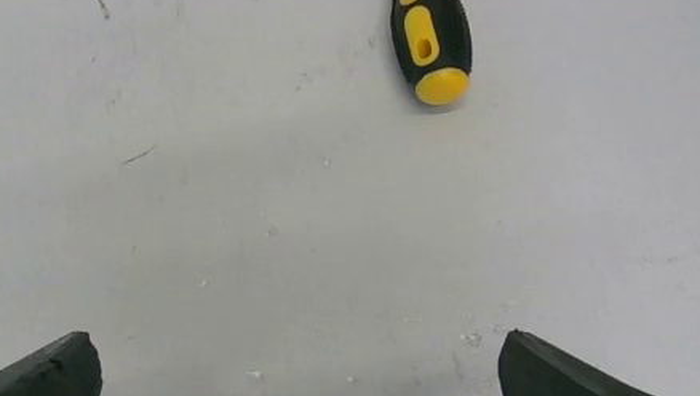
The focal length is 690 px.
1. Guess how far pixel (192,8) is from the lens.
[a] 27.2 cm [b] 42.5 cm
[a]
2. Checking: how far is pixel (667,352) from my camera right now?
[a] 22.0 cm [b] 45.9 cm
[a]
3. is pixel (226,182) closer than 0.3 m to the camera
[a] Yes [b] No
[a]
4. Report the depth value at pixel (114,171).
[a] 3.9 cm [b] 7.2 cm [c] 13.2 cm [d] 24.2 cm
[d]
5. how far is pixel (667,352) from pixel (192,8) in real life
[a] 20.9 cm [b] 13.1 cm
[a]
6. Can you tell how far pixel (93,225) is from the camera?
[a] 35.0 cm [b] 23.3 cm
[b]
